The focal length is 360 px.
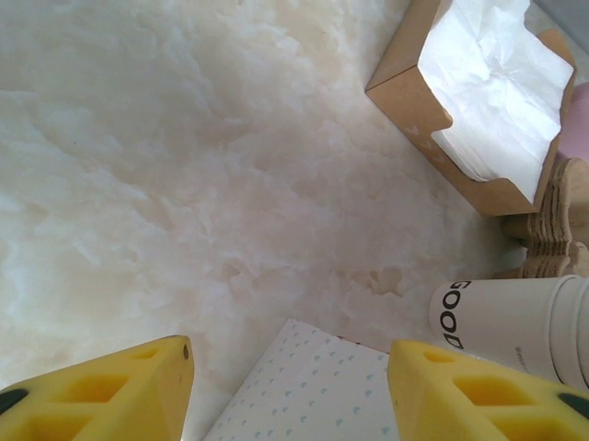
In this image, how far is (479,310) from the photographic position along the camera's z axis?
0.990ft

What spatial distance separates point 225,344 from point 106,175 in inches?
5.31

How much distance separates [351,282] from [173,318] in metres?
0.15

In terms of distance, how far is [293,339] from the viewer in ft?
0.79

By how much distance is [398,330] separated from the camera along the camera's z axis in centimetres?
32.9

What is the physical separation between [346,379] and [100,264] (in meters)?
0.15

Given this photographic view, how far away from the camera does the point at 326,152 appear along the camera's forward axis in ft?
0.99

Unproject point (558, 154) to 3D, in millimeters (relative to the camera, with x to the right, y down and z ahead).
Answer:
(330, -84, 438)

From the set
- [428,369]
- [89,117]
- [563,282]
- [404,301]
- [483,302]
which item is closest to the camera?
[428,369]

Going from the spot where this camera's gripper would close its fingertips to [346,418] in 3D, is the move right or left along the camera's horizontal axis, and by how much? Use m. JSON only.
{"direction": "right", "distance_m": 0.024}

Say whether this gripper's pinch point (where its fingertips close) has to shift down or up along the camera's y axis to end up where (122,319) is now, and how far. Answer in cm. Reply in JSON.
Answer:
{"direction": "down", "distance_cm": 2.4}

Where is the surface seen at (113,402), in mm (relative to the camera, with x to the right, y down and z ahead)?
(-29, 30, 60)

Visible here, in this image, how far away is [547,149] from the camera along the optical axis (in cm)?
38.7

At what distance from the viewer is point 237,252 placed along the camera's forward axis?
0.845 ft

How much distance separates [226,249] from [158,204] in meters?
0.06

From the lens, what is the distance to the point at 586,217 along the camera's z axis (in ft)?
1.33

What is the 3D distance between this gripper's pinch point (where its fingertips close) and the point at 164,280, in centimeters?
16.0

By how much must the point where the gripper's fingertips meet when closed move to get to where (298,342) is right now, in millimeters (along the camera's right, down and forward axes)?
(6, 42, 137)

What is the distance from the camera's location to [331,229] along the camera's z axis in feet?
0.98

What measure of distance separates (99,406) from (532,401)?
7.4cm

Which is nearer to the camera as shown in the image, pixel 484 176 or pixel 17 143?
pixel 17 143

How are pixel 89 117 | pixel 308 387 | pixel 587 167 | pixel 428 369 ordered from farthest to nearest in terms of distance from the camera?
pixel 587 167, pixel 89 117, pixel 308 387, pixel 428 369

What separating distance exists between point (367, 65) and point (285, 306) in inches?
9.04

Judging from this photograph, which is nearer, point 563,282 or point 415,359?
point 415,359

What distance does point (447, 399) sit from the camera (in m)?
0.06

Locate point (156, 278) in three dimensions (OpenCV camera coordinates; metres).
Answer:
(-0.083, 0.035, 0.229)
